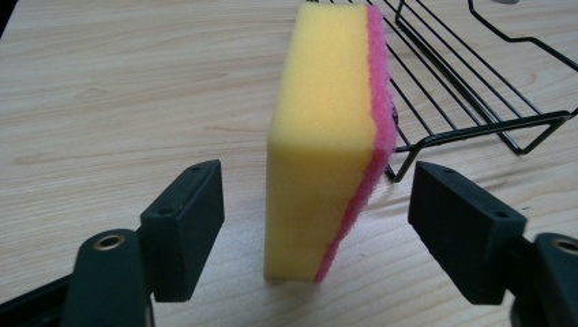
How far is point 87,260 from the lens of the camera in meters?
0.059

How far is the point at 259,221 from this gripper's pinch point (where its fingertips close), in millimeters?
70

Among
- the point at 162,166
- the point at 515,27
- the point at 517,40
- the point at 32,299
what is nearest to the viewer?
the point at 32,299

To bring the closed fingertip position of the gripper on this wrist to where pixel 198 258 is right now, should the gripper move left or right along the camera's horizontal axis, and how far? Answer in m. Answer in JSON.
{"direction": "left", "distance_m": 0.035}

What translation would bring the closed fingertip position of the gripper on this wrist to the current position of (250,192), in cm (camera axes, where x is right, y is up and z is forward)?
(-3.4, -1.0, 7.0)

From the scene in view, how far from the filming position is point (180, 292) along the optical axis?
2.90 inches

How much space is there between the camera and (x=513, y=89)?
26.3 cm

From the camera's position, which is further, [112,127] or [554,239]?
[112,127]

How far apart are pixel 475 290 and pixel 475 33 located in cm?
34.3

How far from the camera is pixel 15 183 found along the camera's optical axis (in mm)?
175

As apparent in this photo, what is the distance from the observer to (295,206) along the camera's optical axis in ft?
0.319

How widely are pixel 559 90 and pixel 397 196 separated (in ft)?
0.706

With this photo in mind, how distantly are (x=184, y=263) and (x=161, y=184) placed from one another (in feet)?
0.401

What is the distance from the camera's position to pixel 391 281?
15.7 centimetres

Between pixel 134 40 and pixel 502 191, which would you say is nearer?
pixel 502 191

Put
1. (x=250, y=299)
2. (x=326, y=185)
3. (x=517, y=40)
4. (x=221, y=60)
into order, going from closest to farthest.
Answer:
(x=326, y=185)
(x=250, y=299)
(x=221, y=60)
(x=517, y=40)

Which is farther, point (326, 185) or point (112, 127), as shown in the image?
point (112, 127)

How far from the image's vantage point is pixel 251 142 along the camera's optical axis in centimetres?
20.7

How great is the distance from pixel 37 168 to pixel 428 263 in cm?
24.1

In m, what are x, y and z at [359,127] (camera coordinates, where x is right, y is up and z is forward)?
(0.019, 0.010, 0.079)

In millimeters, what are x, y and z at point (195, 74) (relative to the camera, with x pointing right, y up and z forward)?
(-78, 75, 246)

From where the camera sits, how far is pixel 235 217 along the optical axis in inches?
6.80

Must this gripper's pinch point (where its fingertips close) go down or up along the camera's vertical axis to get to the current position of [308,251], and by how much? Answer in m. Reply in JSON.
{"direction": "down", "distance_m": 0.029}

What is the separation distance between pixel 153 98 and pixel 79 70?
0.239ft

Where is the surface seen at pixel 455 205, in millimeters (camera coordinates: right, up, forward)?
(44, -11, 78)

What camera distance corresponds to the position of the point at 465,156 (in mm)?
214

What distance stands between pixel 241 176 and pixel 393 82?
0.162 metres
